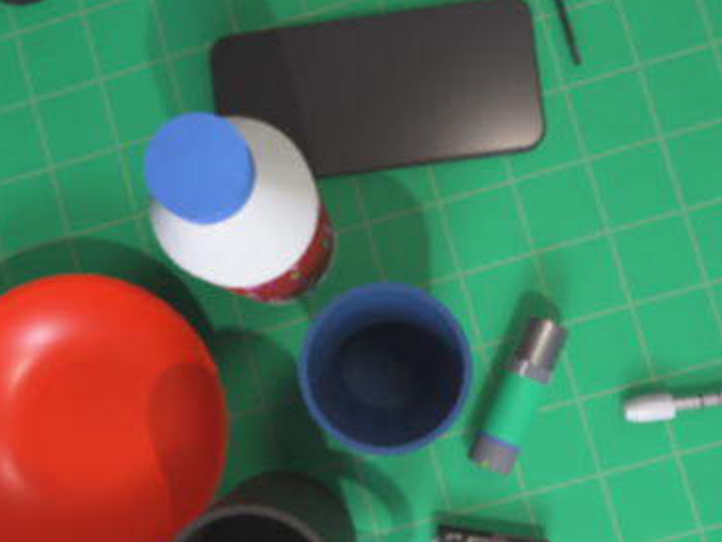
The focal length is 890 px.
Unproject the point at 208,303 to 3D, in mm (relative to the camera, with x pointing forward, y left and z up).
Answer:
(423, 73, -16)

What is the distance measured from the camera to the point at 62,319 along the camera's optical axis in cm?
41.3

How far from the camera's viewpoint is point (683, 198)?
420 mm

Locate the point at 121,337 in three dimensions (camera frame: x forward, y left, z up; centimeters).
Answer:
(41.6, 11.3, -3.1)

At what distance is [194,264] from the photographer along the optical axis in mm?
293

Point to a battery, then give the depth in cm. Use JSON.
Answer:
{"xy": [517, 394], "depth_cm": 39.3}

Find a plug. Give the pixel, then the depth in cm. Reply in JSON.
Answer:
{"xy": [671, 404], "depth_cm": 40.0}

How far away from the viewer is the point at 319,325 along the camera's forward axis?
33.7 cm

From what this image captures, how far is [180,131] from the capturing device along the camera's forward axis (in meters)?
0.251

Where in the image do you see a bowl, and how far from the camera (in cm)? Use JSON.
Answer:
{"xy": [76, 430], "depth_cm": 41.5}

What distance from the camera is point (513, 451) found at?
0.393 m

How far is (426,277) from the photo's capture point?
0.421 m

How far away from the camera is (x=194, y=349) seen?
1.296ft
